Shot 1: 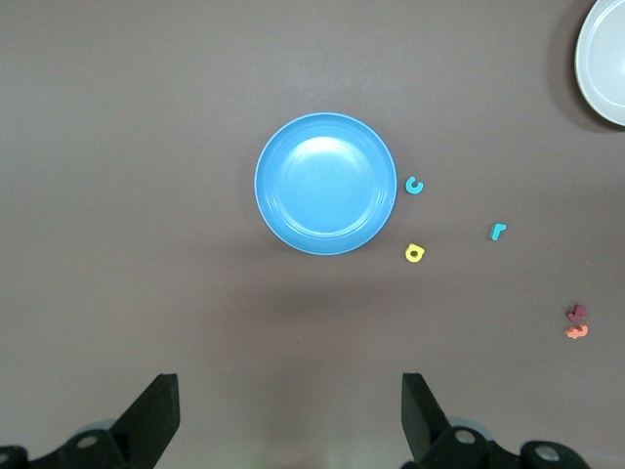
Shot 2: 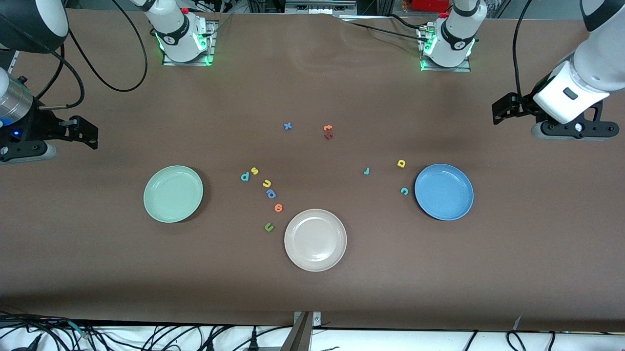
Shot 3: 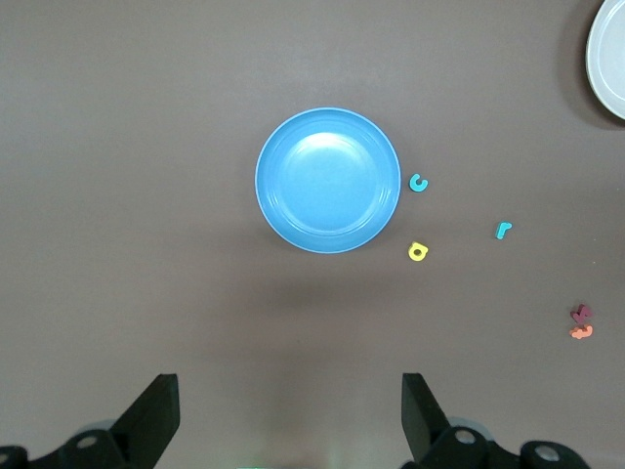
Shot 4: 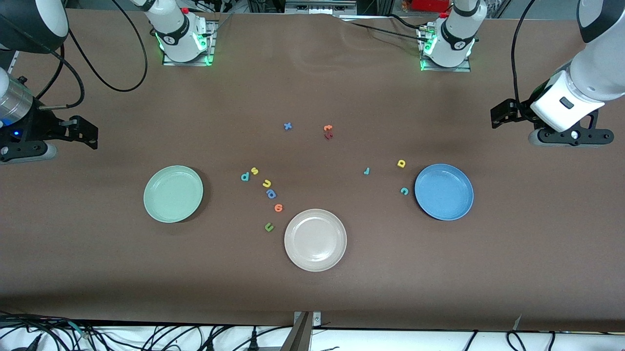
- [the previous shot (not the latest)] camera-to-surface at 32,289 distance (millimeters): 595
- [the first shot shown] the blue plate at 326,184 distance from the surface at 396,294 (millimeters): 202
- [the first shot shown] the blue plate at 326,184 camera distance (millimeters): 548
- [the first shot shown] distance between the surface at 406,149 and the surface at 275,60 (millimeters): 220
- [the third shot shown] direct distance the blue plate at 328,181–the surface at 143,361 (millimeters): 423
